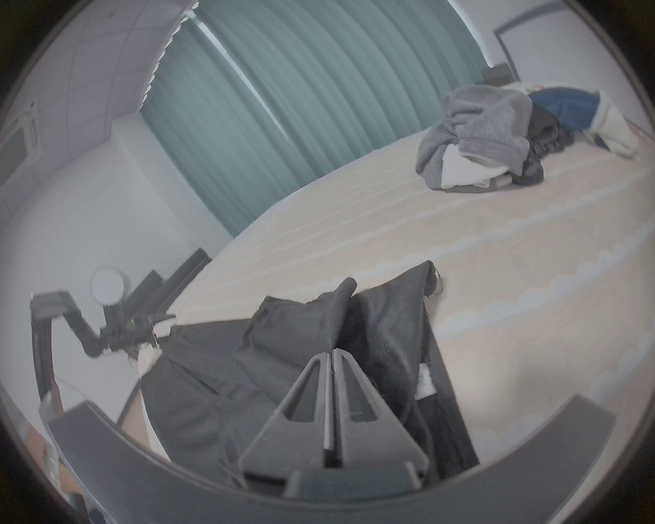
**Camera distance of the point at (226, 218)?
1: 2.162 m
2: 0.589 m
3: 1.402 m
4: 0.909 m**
1

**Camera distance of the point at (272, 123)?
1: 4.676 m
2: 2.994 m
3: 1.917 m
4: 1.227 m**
4

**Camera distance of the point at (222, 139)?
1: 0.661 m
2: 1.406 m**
2

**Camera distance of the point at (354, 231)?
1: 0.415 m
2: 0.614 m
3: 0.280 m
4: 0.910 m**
3

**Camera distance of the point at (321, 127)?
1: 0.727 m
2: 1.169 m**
2

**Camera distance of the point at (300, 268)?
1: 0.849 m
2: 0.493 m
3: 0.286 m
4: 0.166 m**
3

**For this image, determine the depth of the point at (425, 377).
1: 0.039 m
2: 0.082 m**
2

